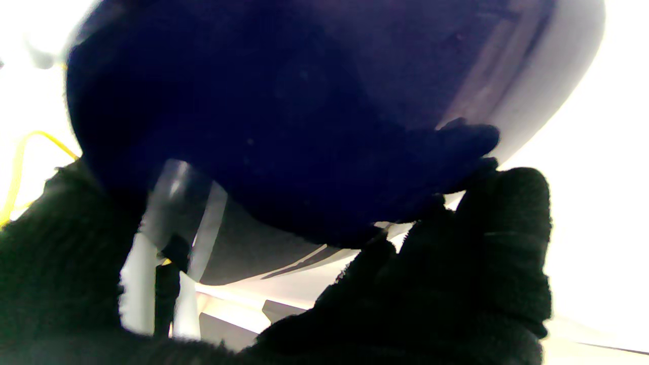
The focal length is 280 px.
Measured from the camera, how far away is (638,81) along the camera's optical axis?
9.3 centimetres

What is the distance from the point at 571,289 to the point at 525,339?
198 millimetres

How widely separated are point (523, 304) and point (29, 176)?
0.503 m

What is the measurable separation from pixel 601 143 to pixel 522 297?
8.5 cm

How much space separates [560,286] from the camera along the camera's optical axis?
0.212 meters

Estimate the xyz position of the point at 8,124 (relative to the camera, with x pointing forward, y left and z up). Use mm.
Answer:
(248, 289, 54)

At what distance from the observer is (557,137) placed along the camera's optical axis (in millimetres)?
117

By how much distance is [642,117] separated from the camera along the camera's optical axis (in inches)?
3.98

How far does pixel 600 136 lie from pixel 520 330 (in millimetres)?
92

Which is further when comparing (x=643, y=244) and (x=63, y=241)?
(x=643, y=244)

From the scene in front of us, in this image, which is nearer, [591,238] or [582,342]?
[591,238]

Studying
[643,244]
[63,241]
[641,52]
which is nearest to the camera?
[63,241]

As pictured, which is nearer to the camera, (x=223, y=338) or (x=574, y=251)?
(x=574, y=251)

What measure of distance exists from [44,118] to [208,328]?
0.513 meters

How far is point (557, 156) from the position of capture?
0.124 meters

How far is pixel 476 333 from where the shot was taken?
0.076 meters

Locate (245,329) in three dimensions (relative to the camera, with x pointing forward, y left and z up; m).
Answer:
(0.553, 0.157, -0.291)

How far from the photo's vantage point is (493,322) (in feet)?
0.252

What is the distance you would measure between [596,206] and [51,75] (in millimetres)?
329

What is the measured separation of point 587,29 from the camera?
0.085 meters

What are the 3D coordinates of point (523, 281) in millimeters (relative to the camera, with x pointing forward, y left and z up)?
(80, -58, -28)

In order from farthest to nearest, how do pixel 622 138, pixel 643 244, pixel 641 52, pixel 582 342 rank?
pixel 582 342 → pixel 643 244 → pixel 622 138 → pixel 641 52

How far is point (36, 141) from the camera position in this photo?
25.8cm
